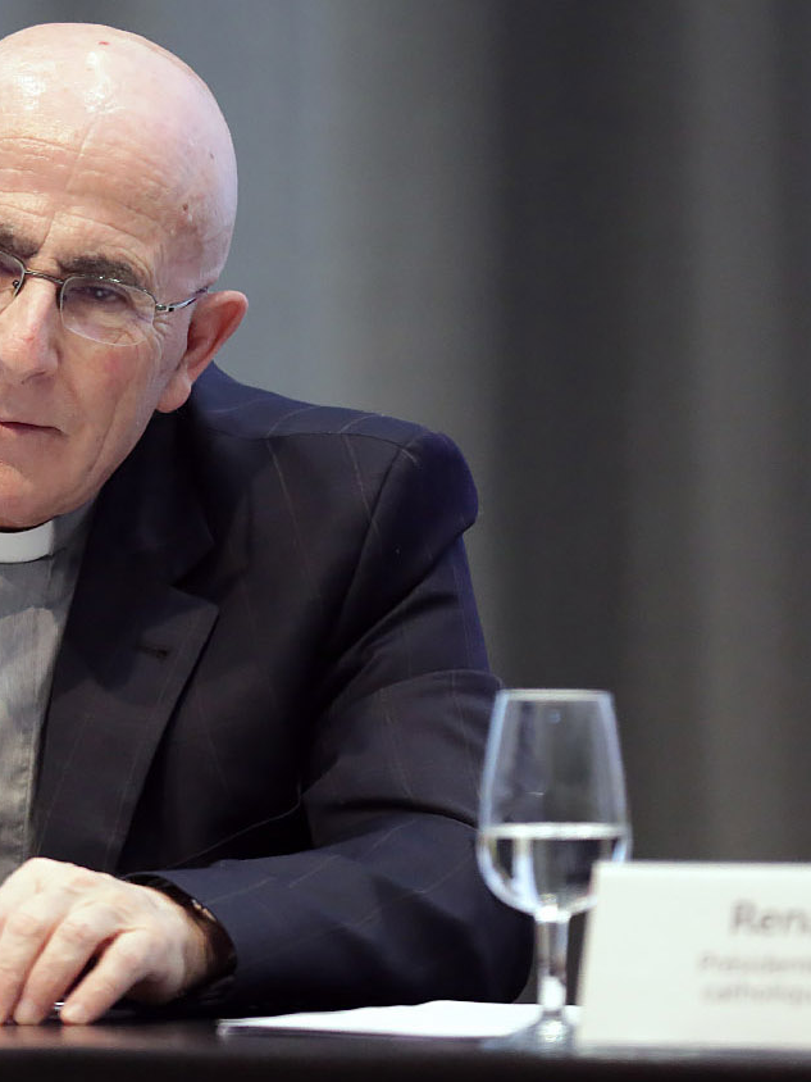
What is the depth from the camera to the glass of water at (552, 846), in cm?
595.7
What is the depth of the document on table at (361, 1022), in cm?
600.2
